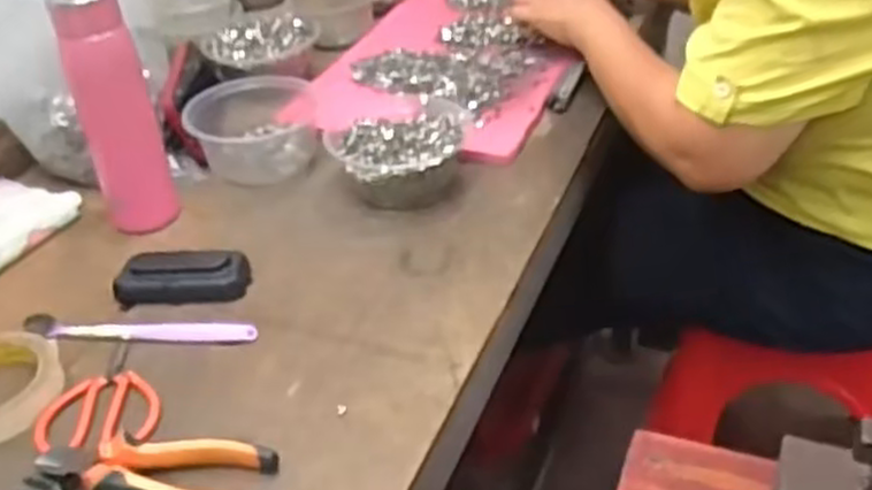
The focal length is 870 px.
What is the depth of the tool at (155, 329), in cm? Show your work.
Opposite edges: (23, 325), (257, 335)
Actual size across the view ≈ 18.2 cm
Size in the image = √((257 - 23)² + (335 - 325)²) = 234 px
Depth = focal length × actual size / size in the image = 870 × 18.2 / 234 = 67.7 cm
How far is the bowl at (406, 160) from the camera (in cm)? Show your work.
Opposite edges: (322, 142), (462, 142)
Actual size across the view ≈ 13.3 cm
Size in the image = 462 - 322 = 140 px
Depth = focal length × actual size / size in the image = 870 × 13.3 / 140 = 82.7 cm
